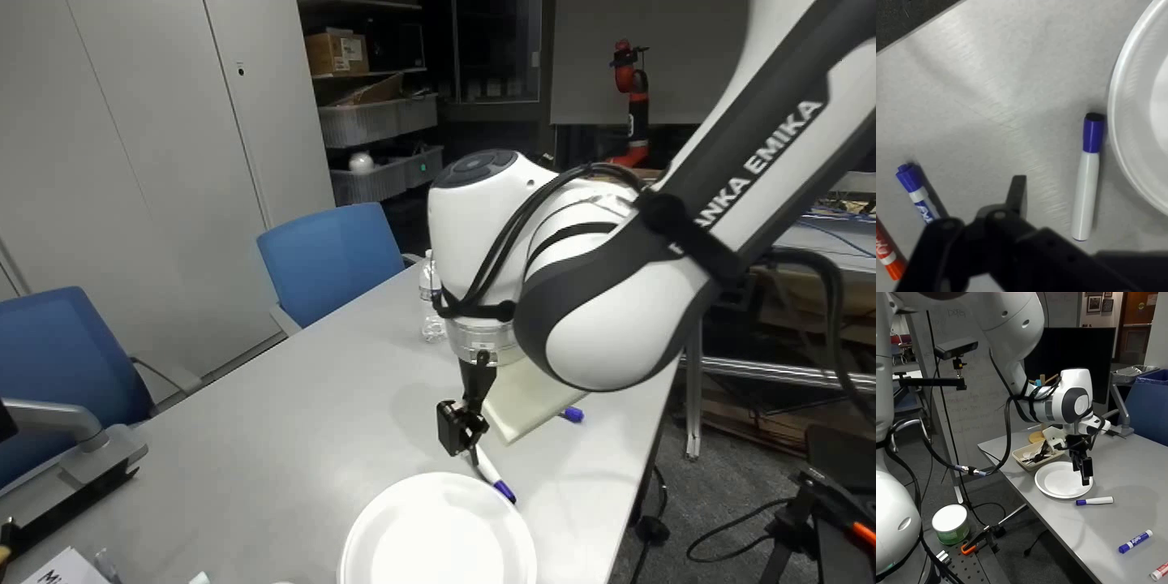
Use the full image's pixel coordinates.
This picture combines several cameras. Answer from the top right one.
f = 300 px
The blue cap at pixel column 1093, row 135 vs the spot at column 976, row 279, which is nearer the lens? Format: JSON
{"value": "blue cap at pixel column 1093, row 135"}
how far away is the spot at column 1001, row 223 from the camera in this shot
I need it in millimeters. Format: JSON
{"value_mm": 111}
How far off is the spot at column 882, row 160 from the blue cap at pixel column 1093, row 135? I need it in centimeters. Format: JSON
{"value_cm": 22.5}
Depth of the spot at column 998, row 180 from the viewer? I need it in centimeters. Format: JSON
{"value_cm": 30.8}
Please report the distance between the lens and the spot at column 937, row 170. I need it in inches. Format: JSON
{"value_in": 12.6}
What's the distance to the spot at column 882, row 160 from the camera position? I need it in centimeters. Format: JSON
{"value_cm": 33.1}
